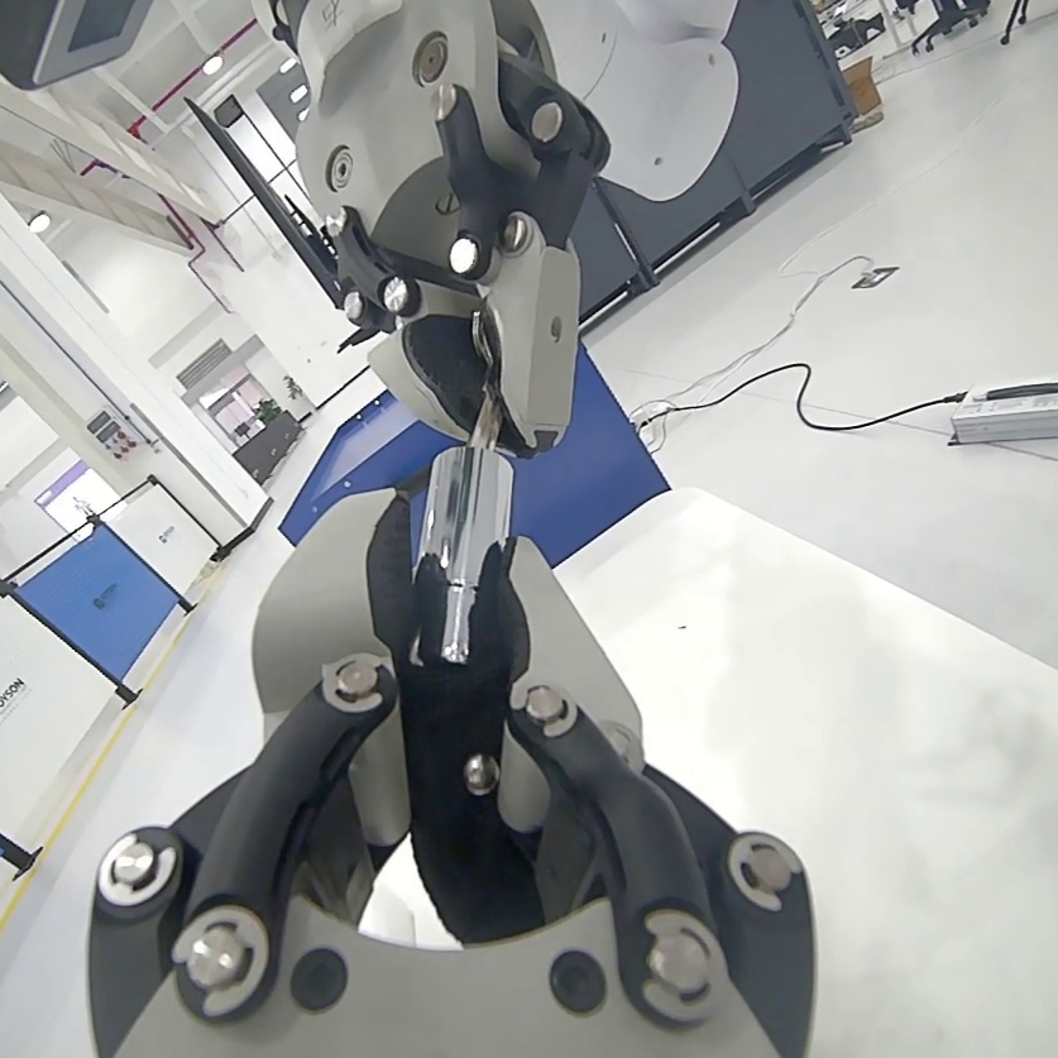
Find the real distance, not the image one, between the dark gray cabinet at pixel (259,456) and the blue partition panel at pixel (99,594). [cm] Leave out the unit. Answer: 338.3
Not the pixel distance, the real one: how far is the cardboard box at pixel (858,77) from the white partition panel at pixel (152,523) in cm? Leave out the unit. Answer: 650.7
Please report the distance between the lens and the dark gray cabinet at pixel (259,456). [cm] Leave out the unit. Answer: 762.0
